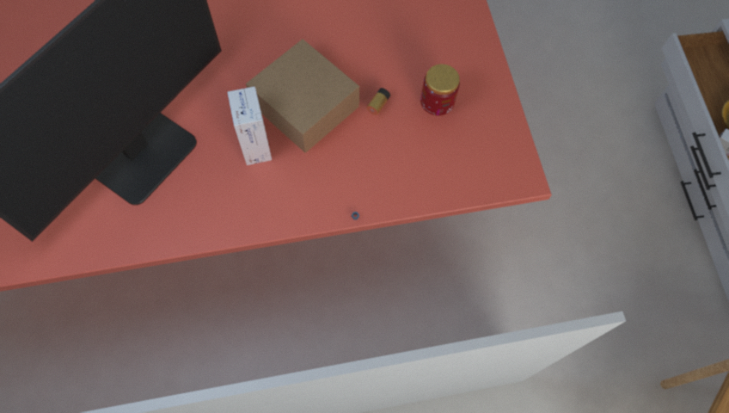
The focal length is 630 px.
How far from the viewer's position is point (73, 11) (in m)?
1.664

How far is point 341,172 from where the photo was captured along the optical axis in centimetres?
149.3

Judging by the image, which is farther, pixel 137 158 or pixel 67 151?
pixel 137 158

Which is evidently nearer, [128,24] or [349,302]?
[128,24]

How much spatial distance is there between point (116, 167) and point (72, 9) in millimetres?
508

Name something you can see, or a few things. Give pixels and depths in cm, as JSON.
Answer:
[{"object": "box", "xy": [304, 95], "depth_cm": 147.0}, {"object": "jar", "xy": [439, 89], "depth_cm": 146.6}, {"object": "battery", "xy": [378, 101], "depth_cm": 153.6}, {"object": "monitor", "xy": [100, 107], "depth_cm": 126.4}]

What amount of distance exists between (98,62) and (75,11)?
0.594m

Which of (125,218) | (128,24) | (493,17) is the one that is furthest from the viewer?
(493,17)

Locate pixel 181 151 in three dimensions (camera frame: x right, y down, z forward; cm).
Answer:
(-43.2, -13.1, 149.5)

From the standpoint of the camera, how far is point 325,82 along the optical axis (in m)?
1.486

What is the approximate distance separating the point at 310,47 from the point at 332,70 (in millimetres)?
85

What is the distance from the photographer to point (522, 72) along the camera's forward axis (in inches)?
96.51

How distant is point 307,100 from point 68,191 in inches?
21.72

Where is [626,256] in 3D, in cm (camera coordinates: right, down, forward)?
(89.4, 17.2, 215.8)

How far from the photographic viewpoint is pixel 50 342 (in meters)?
2.000

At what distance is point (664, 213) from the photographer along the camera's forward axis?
2.225 metres

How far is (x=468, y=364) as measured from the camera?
1391 mm

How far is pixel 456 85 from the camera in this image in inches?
57.98
